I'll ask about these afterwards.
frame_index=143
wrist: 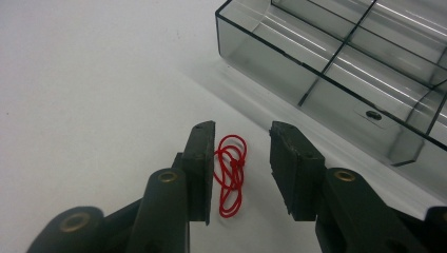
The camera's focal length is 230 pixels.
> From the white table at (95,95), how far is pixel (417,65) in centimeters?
It comes to 21.9 centimetres.
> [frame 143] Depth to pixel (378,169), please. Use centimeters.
13.2 centimetres, roughly.
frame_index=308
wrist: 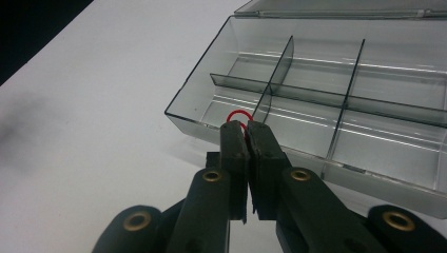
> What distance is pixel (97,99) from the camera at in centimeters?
Approximately 29.9 centimetres.
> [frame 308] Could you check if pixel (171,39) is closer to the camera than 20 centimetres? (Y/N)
N
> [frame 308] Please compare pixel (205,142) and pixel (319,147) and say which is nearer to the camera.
Pixel (319,147) is closer to the camera.
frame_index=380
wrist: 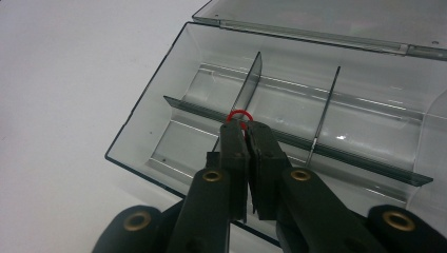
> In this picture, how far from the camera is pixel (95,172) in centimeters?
I'd say 20.2 centimetres.
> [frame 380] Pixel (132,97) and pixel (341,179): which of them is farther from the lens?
Pixel (132,97), by depth.
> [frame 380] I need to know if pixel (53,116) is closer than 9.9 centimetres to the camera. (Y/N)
N
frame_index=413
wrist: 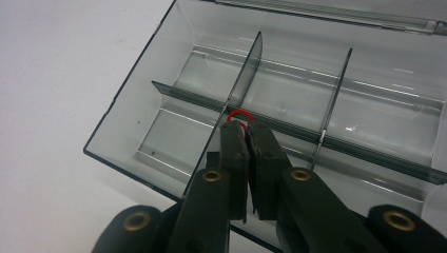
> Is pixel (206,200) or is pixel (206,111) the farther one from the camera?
Farther: pixel (206,111)
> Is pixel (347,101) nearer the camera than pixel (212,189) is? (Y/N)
N
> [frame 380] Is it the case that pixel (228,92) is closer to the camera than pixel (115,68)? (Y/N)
Y
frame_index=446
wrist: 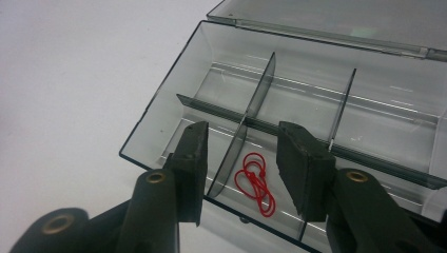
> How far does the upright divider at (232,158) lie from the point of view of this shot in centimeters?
Roughly 16.4 centimetres.
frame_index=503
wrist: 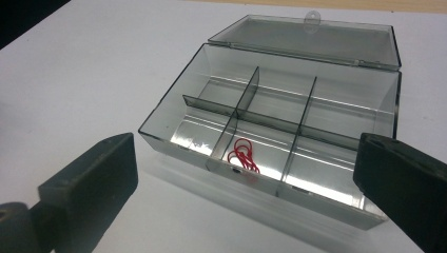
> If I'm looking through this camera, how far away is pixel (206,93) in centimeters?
The camera is 26.3 centimetres from pixel (206,93).
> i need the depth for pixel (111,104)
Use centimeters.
About 28.3 centimetres from the camera.
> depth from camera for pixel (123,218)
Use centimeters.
Around 19.6 centimetres.
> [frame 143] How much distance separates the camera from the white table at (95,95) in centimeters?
15.3 centimetres, roughly.
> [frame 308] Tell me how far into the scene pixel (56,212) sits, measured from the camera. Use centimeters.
Its depth is about 21.9 centimetres.
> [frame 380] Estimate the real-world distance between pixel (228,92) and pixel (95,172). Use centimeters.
Looks like 13.7 centimetres.
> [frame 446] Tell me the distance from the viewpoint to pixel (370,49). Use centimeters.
Somewhere near 14.1 centimetres.
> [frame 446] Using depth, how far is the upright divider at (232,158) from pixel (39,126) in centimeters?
21.7 centimetres
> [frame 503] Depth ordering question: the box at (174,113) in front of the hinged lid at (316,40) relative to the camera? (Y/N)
Y
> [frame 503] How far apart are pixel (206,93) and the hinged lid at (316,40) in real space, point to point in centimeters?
Around 15.0 centimetres.
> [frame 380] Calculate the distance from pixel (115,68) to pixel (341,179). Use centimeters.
I'd say 24.2 centimetres.
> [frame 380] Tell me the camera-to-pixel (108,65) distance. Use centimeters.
I'd say 25.5 centimetres.
